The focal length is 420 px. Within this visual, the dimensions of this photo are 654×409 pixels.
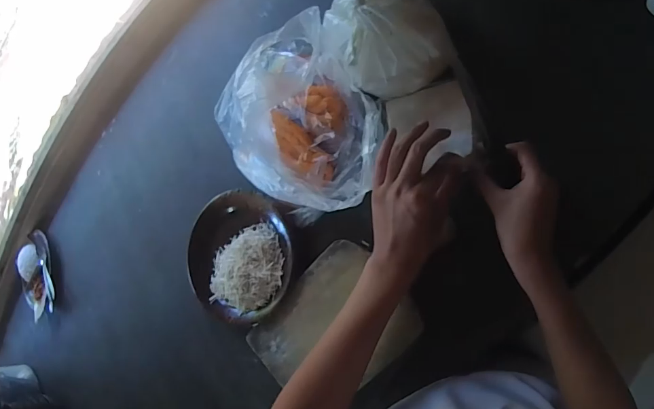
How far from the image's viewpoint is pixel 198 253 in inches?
24.21

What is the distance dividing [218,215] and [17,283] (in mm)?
775

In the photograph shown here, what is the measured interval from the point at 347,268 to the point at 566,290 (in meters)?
0.264

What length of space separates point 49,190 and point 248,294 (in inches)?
25.19

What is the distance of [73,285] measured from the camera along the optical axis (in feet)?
2.614

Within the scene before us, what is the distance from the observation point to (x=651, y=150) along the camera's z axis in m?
0.381

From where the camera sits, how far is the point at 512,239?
39.5cm

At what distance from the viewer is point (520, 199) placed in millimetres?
387

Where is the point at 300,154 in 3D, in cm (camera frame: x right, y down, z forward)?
(-3.5, -6.5, 54.6)

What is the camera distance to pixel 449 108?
1.527 feet

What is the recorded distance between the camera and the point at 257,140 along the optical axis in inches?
18.62

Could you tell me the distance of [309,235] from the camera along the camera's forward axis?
55.8 centimetres

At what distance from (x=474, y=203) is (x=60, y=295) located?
2.978 ft

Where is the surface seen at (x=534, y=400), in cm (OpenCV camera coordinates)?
(22.4, 21.7, 38.3)

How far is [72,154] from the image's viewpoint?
2.720 ft

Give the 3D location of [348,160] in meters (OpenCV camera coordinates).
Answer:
(0.027, -0.056, 0.532)
